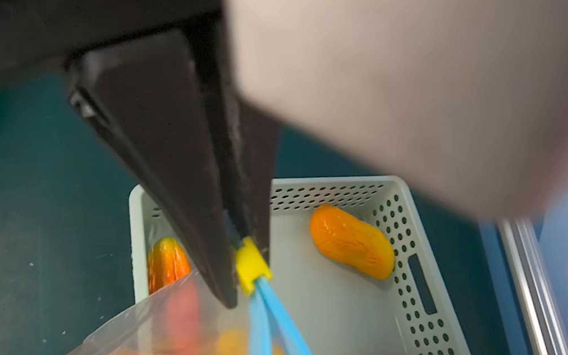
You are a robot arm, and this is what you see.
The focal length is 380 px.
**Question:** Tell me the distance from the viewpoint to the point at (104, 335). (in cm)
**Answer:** 35.8

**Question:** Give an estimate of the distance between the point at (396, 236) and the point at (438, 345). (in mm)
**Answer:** 131

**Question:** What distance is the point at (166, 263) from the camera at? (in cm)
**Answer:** 37.9

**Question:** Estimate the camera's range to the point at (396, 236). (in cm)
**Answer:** 50.8

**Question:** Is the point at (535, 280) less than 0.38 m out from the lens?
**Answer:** No

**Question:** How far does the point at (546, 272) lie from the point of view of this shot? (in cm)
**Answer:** 54.7

